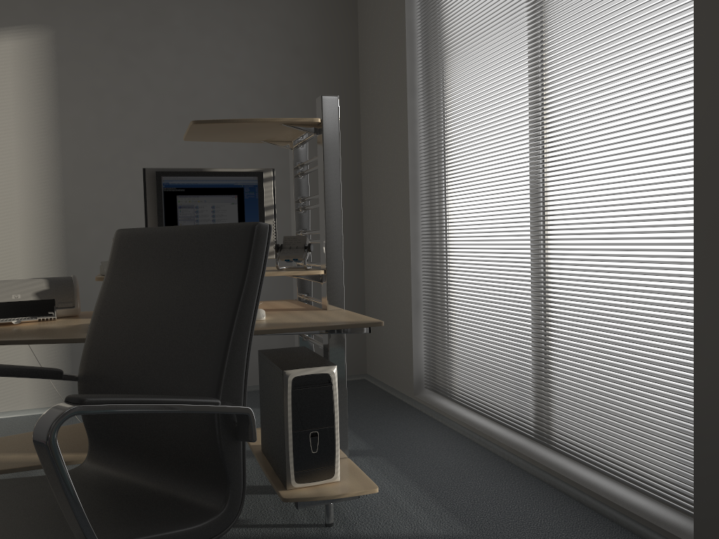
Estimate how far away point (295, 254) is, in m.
2.450
